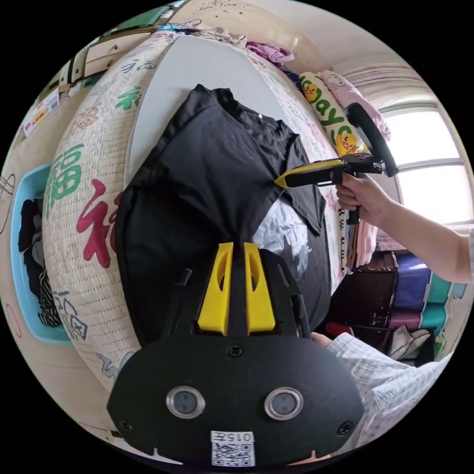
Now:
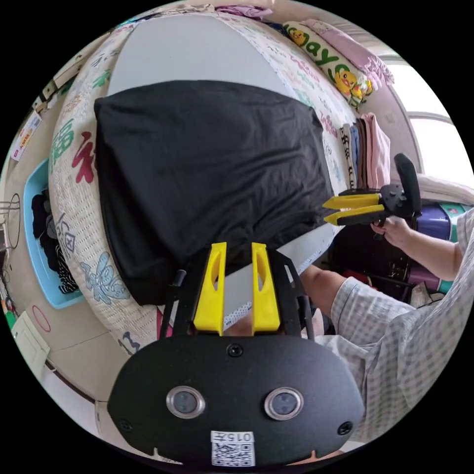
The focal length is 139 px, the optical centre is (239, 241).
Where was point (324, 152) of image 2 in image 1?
[326, 232]
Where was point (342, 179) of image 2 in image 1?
[336, 252]
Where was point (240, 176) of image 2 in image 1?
hidden
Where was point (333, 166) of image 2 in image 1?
[331, 242]
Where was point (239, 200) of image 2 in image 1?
hidden
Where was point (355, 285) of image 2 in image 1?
[342, 347]
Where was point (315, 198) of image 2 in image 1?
[317, 283]
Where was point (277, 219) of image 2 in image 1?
hidden
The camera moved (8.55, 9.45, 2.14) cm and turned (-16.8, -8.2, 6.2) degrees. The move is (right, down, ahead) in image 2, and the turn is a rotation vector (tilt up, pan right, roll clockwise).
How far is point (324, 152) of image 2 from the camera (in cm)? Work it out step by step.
Same point in image 1: (326, 232)
Lens distortion: too large to triangulate
Depth by eye ≈ 33.3 cm
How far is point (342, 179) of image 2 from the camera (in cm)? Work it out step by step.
Same point in image 1: (336, 252)
Lens distortion: too large to triangulate
Depth by eye ≈ 41.0 cm
